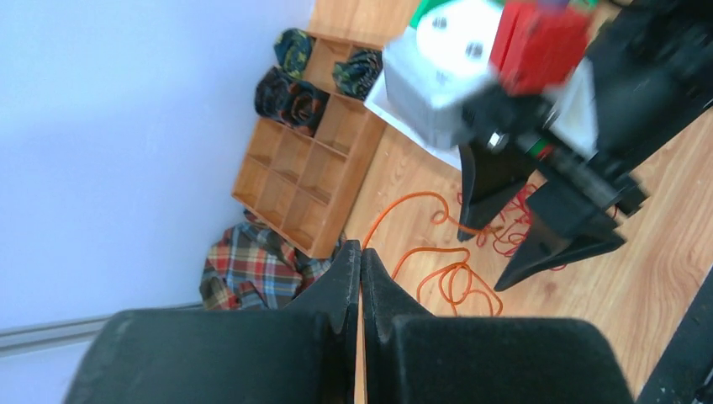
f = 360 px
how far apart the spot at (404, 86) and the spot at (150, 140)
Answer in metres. approx. 0.598 metres
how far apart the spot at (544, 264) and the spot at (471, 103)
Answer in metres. approx. 0.143 metres
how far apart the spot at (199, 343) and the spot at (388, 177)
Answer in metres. approx. 0.553 metres
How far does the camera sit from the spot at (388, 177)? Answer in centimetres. approx. 58.0 centimetres
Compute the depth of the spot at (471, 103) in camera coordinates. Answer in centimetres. approx. 11.7 centimetres
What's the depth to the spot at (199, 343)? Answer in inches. approx. 1.3 inches
